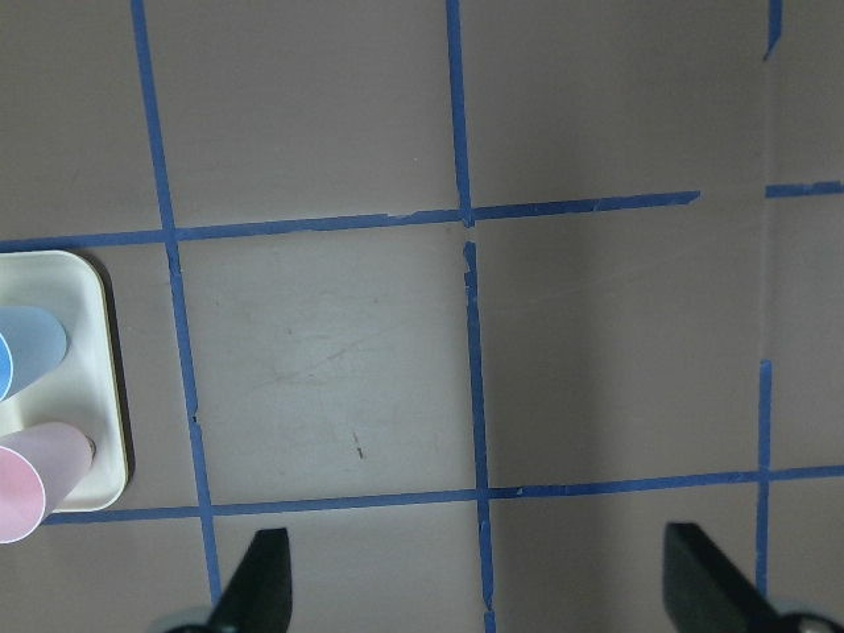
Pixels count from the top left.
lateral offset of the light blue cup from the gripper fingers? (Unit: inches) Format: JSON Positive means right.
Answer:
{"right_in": -12.1}
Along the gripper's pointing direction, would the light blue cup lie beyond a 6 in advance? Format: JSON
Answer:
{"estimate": true}
